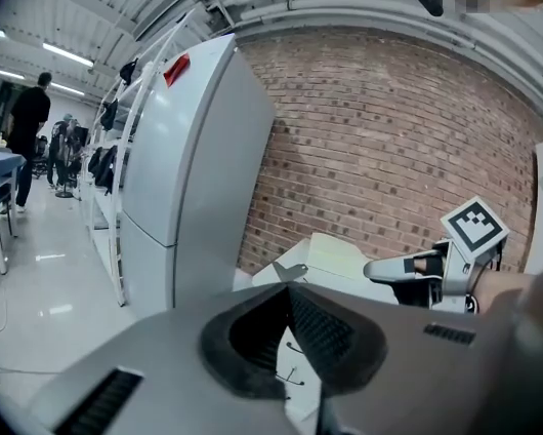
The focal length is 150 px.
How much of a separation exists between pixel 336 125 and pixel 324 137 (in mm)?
113

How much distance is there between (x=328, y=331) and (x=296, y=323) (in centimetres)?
3.5

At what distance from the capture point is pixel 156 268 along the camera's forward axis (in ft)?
1.780

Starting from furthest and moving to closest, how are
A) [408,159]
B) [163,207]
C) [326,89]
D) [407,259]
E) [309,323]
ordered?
[326,89] > [408,159] > [163,207] > [407,259] > [309,323]

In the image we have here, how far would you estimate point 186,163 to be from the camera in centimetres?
48.7

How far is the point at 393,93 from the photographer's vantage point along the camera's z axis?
63.1 centimetres

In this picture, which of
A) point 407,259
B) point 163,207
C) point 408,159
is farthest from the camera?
point 408,159

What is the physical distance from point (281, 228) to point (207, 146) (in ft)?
2.085

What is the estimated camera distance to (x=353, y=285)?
17.39 inches

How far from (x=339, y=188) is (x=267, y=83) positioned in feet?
3.243

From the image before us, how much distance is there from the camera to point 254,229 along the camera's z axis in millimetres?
1055

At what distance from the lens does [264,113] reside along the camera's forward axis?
0.778 metres

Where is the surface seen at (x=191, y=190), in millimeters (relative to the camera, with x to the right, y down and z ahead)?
(-301, -98, 544)

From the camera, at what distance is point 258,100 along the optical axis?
68.4 cm

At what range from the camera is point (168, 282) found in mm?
549

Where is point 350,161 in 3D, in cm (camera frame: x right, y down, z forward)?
(45.6, -32.2, 79.0)

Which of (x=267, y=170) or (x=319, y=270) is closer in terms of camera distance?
(x=319, y=270)

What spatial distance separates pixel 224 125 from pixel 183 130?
18.2 cm

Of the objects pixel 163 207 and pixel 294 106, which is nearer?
pixel 163 207

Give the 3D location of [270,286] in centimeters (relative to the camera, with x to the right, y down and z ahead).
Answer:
(-0.1, 4.8, 10.2)

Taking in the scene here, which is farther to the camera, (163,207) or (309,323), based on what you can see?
(163,207)

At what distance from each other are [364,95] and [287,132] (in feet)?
1.863

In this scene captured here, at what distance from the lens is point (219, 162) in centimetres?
62.7
